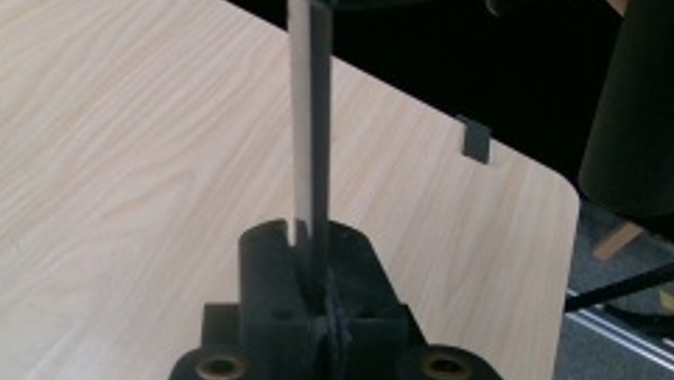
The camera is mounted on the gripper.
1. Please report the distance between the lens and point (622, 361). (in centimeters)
approx. 143 cm
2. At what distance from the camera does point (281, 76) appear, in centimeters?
approx. 46 cm
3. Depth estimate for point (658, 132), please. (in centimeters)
approx. 21 cm
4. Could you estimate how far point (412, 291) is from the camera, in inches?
approx. 14 in
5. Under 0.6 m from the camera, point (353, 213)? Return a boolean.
true
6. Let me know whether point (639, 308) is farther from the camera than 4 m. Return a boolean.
false
